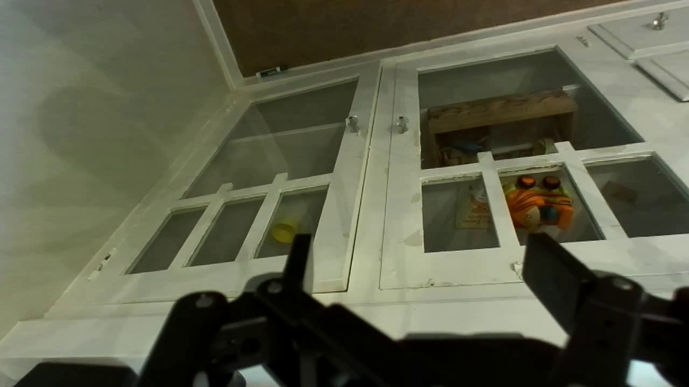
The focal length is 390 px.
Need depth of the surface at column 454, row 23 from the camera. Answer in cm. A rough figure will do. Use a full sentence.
The distance from the camera to the surface at column 454, row 23 is 121 cm.
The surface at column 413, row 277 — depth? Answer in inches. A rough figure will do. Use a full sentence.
The camera sees the surface at column 413, row 277 at a depth of 21 in.
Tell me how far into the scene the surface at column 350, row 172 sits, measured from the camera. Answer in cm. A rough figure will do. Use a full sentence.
Along the camera's viewing axis, the surface at column 350, row 172 is 74 cm out.
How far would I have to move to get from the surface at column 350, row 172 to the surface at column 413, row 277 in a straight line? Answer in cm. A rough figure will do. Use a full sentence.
The actual distance between the surface at column 350, row 172 and the surface at column 413, row 277 is close to 27 cm.
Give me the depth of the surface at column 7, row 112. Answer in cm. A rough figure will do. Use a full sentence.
The depth of the surface at column 7, row 112 is 63 cm.
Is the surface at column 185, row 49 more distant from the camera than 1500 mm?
No.
